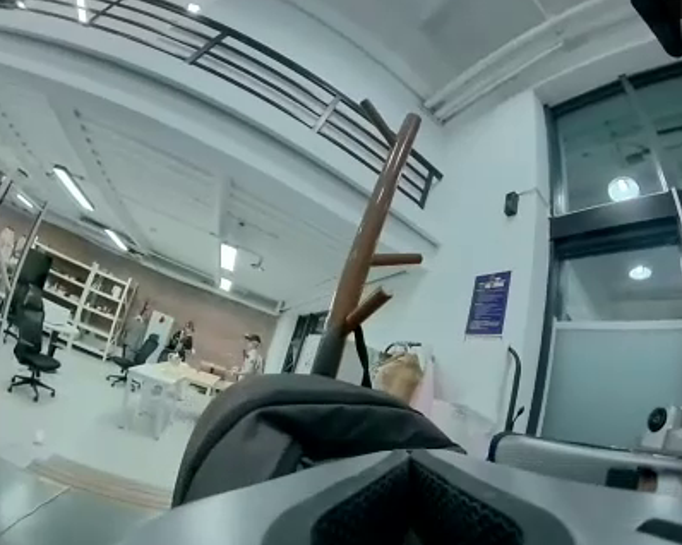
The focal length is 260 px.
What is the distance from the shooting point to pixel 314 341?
2950 millimetres

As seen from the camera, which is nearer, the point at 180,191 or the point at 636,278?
the point at 636,278

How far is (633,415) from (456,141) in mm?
3489

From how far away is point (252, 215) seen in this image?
3.263 meters

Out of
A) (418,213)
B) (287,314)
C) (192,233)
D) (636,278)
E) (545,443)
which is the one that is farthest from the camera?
(287,314)

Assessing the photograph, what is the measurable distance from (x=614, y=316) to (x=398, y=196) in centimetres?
200.7

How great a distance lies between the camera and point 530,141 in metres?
1.925

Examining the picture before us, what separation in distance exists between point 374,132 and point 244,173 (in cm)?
149.0

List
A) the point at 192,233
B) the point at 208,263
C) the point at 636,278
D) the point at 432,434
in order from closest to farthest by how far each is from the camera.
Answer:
1. the point at 432,434
2. the point at 636,278
3. the point at 192,233
4. the point at 208,263

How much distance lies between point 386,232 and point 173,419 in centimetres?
424.6

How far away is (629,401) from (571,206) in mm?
1701

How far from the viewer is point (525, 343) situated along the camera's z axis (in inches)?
49.23

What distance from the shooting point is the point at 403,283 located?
269.3 cm

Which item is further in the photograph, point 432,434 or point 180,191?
point 180,191

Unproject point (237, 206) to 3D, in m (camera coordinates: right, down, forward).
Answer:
(-1.236, -0.796, 3.150)

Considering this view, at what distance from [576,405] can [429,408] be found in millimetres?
1007

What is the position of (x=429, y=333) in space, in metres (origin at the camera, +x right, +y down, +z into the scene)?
(0.717, 0.493, 1.993)

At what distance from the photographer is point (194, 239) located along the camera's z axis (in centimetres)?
426.3

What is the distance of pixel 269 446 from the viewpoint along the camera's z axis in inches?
5.46

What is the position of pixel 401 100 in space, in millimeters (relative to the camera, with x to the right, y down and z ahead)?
(688, -2324, 3194)

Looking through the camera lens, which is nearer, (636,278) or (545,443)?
(545,443)

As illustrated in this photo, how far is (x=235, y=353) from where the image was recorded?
5.688 metres

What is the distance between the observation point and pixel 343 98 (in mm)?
2625
